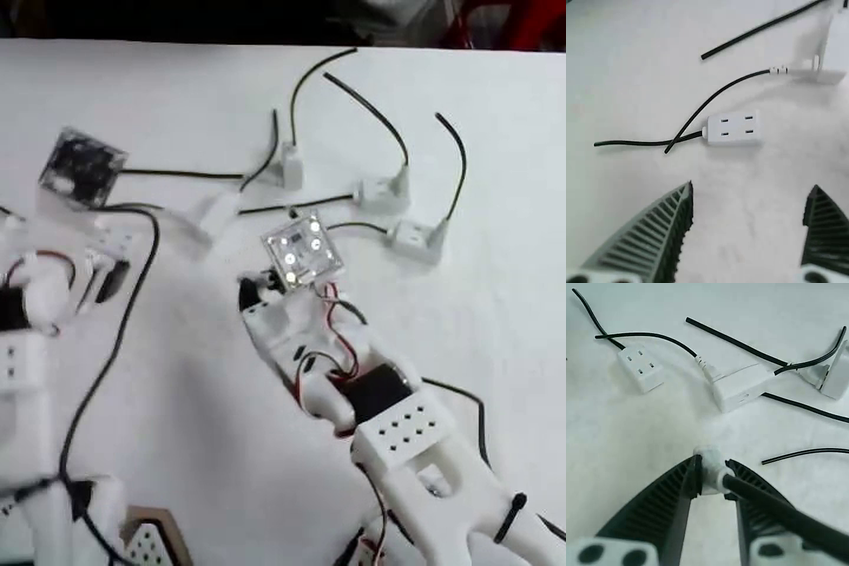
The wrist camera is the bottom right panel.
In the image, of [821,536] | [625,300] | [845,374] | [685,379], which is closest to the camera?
[821,536]

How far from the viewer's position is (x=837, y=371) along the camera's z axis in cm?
22.6

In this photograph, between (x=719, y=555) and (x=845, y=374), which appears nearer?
(x=719, y=555)

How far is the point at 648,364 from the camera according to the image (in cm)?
27.0

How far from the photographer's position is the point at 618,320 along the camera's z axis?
32.6cm

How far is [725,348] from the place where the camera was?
0.290m

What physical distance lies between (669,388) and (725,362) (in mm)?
66

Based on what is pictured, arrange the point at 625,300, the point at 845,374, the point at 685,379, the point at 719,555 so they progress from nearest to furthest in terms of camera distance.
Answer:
1. the point at 719,555
2. the point at 845,374
3. the point at 685,379
4. the point at 625,300

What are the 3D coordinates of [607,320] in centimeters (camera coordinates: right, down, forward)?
(-12.1, -12.6, 32.7)

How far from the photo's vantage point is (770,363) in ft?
0.906

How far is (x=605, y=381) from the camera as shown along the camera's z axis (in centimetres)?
28.1

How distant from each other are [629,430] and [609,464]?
36 mm

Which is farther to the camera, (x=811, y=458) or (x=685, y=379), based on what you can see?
(x=685, y=379)

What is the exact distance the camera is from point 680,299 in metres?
0.336

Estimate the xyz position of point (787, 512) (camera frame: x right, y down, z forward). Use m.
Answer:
(0.025, 0.027, 0.083)

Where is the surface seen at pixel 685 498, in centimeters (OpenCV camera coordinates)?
(-0.9, 3.0, 10.9)

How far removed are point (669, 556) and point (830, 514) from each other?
162mm

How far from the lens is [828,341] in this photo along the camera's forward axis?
28.7 centimetres

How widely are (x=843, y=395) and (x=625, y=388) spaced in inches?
8.32

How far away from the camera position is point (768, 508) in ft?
0.288

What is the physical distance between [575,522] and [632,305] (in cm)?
25.8

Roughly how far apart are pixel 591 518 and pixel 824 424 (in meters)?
0.209

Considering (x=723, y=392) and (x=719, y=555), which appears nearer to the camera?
(x=719, y=555)
